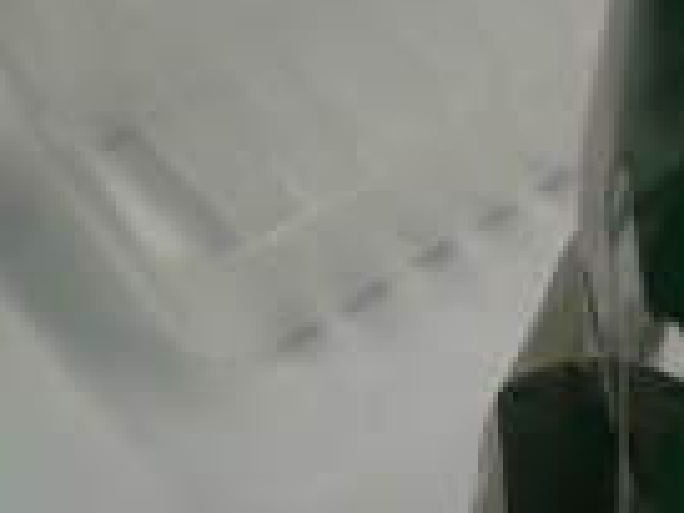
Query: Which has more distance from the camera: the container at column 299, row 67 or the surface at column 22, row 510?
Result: container at column 299, row 67
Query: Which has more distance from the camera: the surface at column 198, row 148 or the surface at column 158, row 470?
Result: surface at column 198, row 148
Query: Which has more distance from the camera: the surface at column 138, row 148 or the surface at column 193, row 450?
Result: surface at column 138, row 148
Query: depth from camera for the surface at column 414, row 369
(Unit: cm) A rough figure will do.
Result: 32
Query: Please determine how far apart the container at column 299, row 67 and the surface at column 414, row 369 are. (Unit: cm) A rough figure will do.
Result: 15
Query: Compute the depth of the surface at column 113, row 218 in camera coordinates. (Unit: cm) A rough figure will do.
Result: 34
